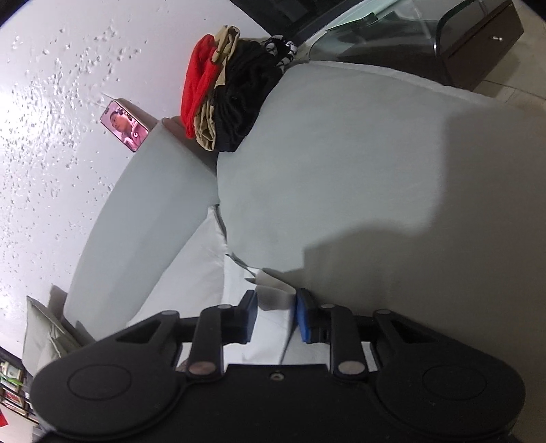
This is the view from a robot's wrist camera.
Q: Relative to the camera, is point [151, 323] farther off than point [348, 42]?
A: nope
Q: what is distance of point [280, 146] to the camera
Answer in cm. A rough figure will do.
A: In this image, the depth of point [280, 146] is roughly 26 cm.
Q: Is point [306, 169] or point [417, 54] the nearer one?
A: Measured from the camera, the closer of point [306, 169] and point [417, 54] is point [306, 169].
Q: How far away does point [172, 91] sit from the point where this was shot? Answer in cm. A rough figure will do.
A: The distance from the camera to point [172, 91] is 55 cm.
